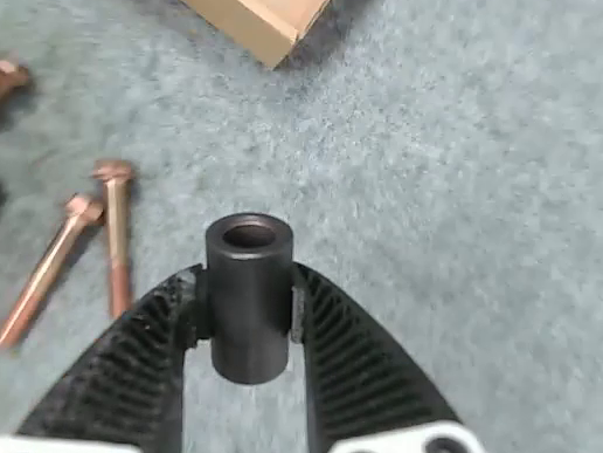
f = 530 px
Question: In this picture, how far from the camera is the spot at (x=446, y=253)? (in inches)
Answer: Somewhere near 11.8 inches.

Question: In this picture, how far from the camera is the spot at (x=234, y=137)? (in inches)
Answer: Somewhere near 10.3 inches.

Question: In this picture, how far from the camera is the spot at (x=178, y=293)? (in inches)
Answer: Somewhere near 4.7 inches.

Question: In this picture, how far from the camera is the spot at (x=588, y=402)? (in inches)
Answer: Somewhere near 12.9 inches.

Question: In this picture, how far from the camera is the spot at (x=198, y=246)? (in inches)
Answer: Somewhere near 10.1 inches.

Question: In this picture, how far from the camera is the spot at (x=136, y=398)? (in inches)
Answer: Somewhere near 3.5 inches.

